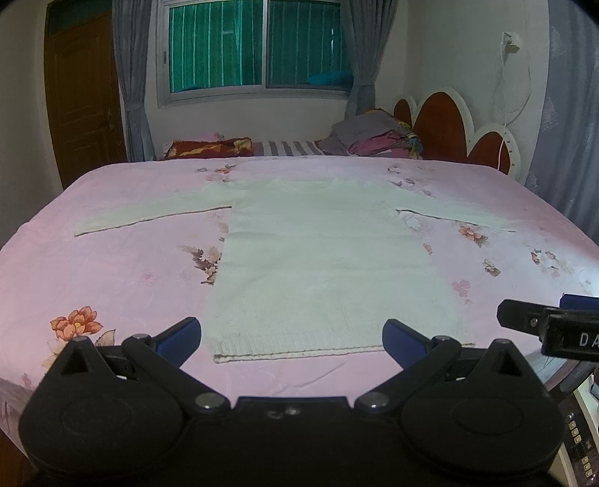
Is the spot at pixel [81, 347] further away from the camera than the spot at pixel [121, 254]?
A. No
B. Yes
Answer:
A
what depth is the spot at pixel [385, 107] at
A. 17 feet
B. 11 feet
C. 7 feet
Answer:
C
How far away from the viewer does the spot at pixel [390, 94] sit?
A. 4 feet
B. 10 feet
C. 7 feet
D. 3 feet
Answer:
C
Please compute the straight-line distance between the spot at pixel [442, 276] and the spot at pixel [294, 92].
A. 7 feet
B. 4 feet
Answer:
A
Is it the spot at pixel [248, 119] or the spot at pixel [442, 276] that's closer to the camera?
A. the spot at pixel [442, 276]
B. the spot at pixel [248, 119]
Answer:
A
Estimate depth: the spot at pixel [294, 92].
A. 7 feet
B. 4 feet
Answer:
A
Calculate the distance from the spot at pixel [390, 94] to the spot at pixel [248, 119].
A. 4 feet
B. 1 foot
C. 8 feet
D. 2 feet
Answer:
A
